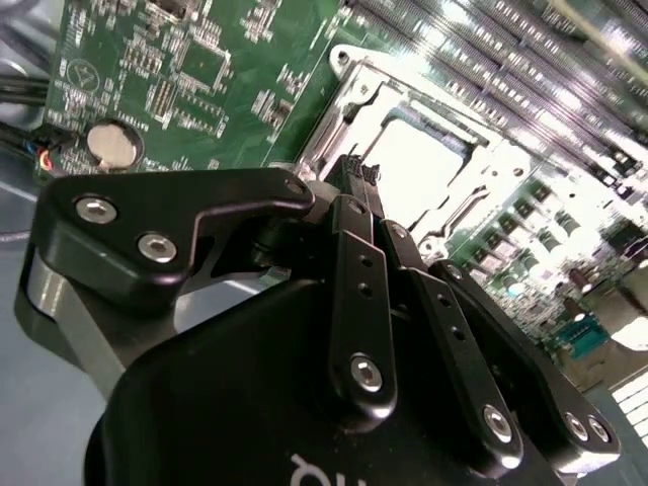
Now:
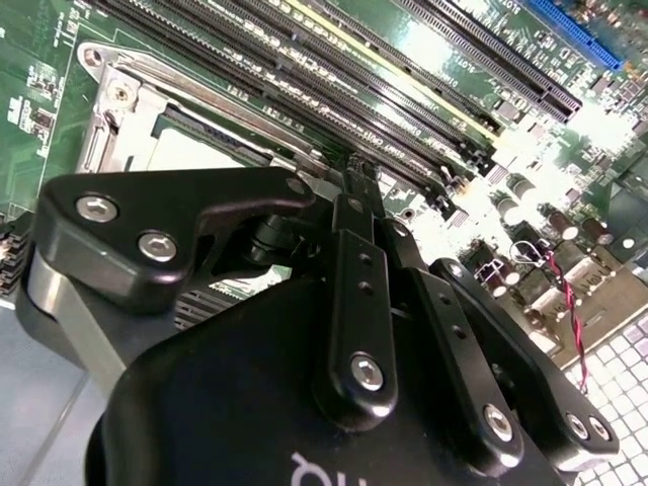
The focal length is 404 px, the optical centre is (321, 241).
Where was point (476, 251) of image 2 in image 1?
[623, 228]
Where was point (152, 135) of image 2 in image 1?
[381, 125]
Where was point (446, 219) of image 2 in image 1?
[622, 197]
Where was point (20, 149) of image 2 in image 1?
[253, 135]
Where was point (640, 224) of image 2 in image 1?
out of view
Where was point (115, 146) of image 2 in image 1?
[347, 134]
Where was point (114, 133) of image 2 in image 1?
[347, 122]
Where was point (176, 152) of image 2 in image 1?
[398, 139]
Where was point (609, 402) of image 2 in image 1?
out of view
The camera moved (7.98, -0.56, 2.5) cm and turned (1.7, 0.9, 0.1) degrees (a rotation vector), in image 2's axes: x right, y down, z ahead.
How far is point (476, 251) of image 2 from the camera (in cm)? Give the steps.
Same point in image 1: (623, 228)
Lens distortion: small
With the camera's turn undone = (623, 228) rotated by (-1.7, -0.9, -0.1) degrees = (613, 240)
Shift in x = 613 - 476 = 137 px
Pixels from centre = 613 - 321 = 292 px
Depth = (focal length * move right - pixels from centre * move ahead) / shift = (404 * 7.98 - 292 * 2.5) / 137 = (3223.92 - 730) / 137 = 2493.92 / 137 = 18.2 cm
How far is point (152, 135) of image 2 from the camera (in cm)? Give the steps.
Same point in image 1: (381, 125)
Lens distortion: small
With the camera's turn undone = (381, 125) rotated by (-1.7, -0.9, -0.1) degrees = (374, 138)
Shift in x = 374 - 152 = 222 px
Pixels from centre = 374 - 321 = 53 px
Depth = (focal length * move right - pixels from centre * move ahead) / shift = (404 * 7.98 - 53 * 2.5) / 222 = (3223.92 - 132.5) / 222 = 3091.42 / 222 = 13.9 cm
